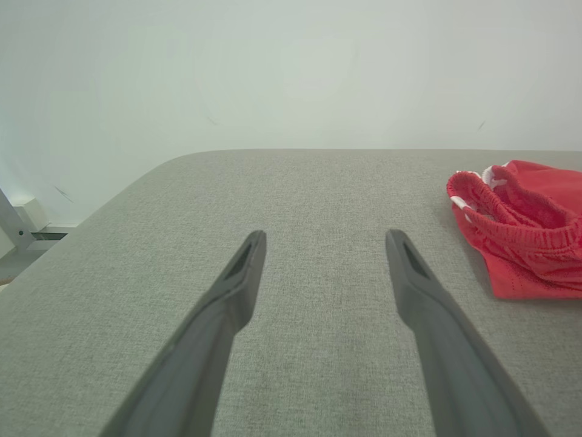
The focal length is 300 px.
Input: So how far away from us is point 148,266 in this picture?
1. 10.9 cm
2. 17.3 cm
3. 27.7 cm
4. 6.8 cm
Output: 3.
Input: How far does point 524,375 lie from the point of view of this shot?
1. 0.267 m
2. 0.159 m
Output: 2.
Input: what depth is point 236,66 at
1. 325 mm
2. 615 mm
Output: 2.
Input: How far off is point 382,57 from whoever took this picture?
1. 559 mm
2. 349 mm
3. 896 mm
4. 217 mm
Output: 1.
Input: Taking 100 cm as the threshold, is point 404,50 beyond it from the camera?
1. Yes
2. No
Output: 2.
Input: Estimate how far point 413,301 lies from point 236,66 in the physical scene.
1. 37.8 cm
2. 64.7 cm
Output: 2.
